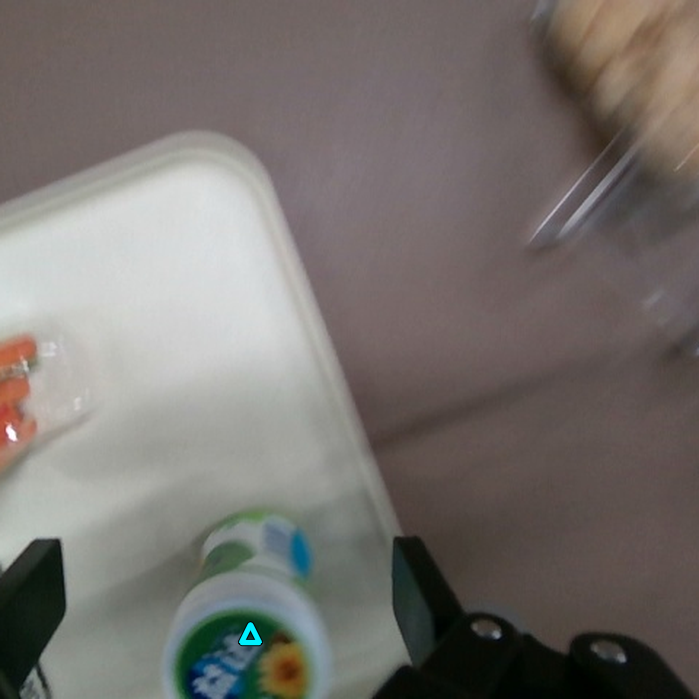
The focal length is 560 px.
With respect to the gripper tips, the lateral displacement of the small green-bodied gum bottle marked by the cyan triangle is 0.4 centimetres right.
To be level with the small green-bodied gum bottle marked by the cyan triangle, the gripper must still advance 1.6 centimetres.
